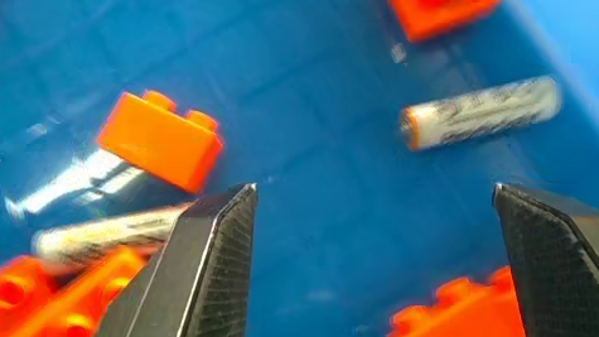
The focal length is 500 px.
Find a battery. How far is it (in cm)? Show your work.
Pixel: (520, 104)
Edges: (402, 131), (560, 94)
Apparent size = √((560 - 402)² + (131 - 94)²) = 162 px
True size ≈ 4.8 cm
Depth = focal length · true size / apparent size = 500 · 4.8 / 162 = 14.8 cm
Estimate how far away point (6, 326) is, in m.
0.128
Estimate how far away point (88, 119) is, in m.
0.159
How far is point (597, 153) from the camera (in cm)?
14.8
